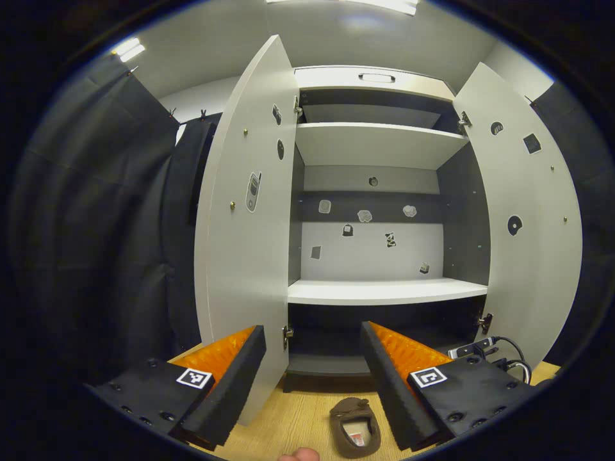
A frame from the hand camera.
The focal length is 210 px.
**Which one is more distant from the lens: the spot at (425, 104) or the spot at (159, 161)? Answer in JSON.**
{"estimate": "spot at (159, 161)"}

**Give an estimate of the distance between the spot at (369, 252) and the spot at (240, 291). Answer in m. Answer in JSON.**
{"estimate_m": 0.531}

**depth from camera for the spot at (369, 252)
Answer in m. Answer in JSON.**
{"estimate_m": 0.651}

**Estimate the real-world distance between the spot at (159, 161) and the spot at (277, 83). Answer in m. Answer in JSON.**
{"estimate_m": 0.806}

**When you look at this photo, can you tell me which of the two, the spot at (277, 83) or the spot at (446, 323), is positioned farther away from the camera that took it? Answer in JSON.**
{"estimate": "spot at (446, 323)"}

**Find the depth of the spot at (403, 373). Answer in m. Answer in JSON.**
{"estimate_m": 0.070}

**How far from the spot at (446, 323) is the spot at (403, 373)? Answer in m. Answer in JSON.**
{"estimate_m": 0.636}

